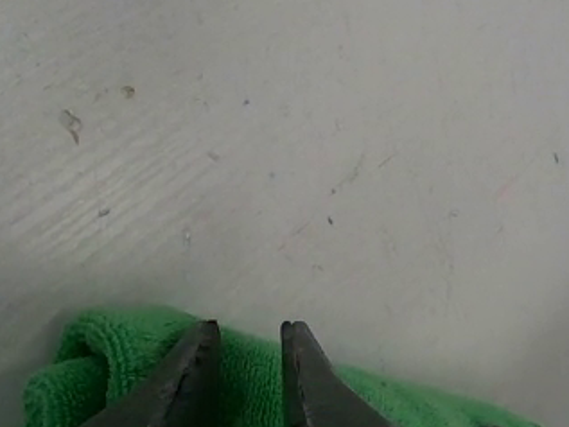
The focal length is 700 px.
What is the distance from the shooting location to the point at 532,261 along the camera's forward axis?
0.258 m

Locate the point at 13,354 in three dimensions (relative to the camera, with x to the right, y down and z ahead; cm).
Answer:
(-5.6, 2.9, 14.5)

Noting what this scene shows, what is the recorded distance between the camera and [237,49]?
0.564ft

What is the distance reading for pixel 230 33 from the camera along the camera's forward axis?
170 millimetres

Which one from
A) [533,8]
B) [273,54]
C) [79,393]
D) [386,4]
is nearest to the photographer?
[79,393]

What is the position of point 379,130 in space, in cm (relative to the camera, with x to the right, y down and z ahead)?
(2.8, -2.4, 20.4)

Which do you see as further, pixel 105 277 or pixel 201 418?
pixel 105 277

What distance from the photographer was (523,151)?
0.815ft

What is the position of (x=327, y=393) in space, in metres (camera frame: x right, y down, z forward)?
(0.006, 0.026, 0.101)

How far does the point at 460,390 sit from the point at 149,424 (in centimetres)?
17.0

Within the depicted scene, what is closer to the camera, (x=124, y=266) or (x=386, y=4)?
(x=124, y=266)

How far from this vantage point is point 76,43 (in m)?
0.147

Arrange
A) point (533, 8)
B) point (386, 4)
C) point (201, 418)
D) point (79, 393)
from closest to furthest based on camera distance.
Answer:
point (201, 418) < point (79, 393) < point (386, 4) < point (533, 8)

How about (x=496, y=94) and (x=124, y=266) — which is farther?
(x=496, y=94)

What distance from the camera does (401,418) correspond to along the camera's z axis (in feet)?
0.557

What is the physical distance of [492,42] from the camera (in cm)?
23.3

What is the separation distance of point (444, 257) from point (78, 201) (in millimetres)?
124

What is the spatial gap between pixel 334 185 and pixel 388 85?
3.5 centimetres

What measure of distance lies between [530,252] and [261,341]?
0.442ft

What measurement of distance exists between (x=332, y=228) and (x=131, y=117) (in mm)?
67

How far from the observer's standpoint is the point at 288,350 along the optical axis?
0.408 ft

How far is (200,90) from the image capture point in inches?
6.55

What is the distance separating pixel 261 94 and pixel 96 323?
0.071 metres
